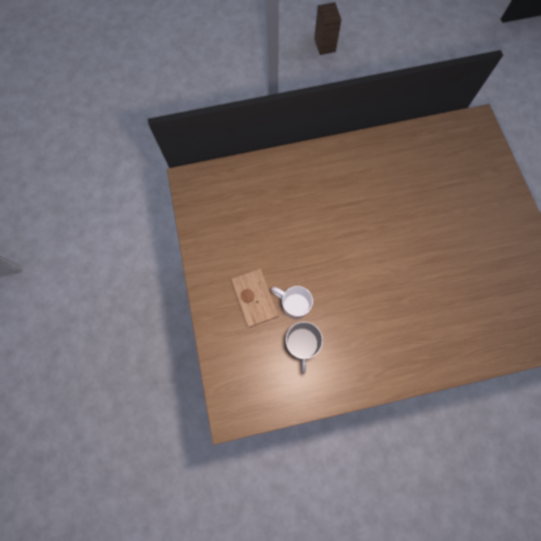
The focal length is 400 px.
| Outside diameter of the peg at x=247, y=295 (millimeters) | 36 |
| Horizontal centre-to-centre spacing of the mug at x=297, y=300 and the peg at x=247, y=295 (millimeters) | 129 |
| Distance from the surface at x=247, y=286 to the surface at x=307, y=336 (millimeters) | 201 |
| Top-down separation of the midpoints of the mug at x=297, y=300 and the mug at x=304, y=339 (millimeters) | 96 |
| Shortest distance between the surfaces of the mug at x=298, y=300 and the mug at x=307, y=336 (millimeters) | 17 |
